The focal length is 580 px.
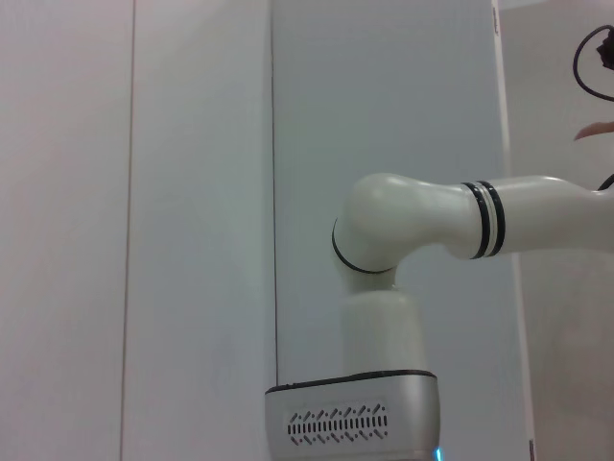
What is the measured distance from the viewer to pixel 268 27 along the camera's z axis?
1.055m

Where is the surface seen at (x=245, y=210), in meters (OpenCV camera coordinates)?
(-0.086, -0.035, 0.906)

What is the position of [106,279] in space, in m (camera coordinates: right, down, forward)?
(-0.206, 0.050, 0.623)

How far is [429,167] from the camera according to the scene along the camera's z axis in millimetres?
904

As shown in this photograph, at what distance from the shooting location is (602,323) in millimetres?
1625

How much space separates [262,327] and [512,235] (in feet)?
1.659

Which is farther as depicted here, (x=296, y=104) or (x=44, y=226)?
(x=296, y=104)

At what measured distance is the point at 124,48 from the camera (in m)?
0.697

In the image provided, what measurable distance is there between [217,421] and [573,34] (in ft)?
5.176

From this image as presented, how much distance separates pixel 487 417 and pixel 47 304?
0.603 metres

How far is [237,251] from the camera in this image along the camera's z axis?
2.855ft

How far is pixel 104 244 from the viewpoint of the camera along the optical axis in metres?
0.628

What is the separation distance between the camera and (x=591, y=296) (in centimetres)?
164.3

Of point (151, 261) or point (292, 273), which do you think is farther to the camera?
point (292, 273)

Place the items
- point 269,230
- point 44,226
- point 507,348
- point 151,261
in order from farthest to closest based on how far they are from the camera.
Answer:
point 269,230 → point 507,348 → point 151,261 → point 44,226

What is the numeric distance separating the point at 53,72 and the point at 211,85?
301 millimetres

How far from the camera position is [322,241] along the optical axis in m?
0.949

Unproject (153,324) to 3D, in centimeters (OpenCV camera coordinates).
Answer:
(-17.1, 10.6, 68.4)

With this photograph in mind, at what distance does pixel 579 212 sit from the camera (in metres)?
0.497

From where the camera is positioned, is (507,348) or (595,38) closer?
(507,348)

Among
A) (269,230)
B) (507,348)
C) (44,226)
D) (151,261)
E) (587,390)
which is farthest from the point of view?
(587,390)

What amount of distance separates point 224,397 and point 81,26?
1.616 feet

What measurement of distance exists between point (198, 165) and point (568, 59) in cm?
138.9
